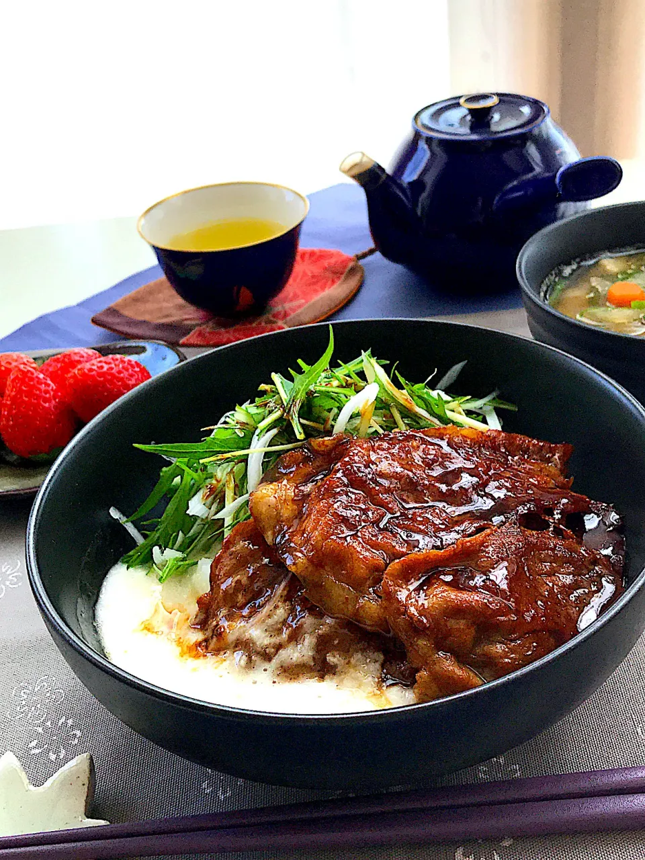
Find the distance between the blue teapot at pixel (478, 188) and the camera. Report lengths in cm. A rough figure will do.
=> About 66 cm from the camera.
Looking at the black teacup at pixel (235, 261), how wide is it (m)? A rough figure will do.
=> 0.08 m wide.
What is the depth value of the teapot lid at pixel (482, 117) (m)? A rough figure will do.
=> Roughly 0.67 m.
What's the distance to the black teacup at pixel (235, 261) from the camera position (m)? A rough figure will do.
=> Roughly 0.67 m.
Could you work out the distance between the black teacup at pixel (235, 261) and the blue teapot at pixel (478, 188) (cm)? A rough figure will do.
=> Estimated: 13 cm.
